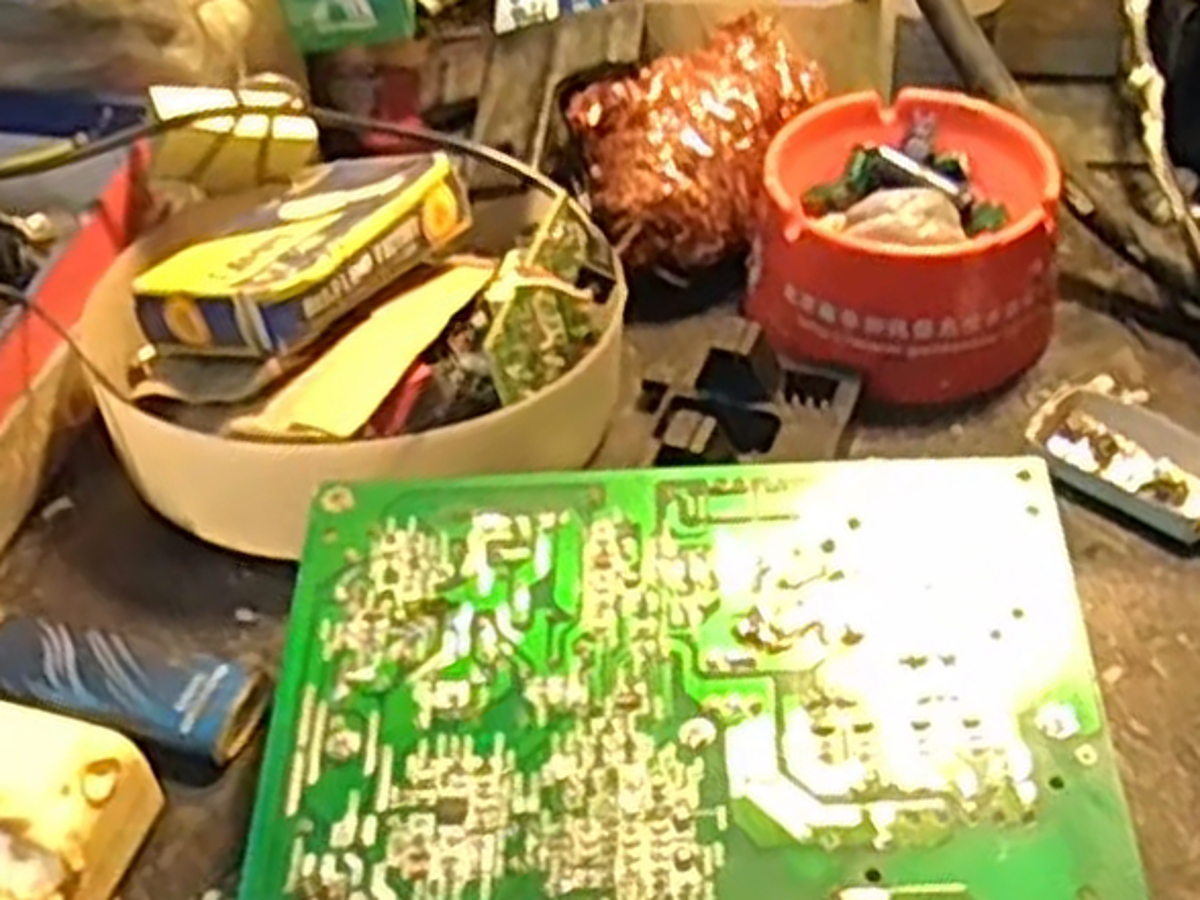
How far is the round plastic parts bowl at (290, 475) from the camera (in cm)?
37.6
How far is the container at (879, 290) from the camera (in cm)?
41.1
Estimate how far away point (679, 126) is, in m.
0.405
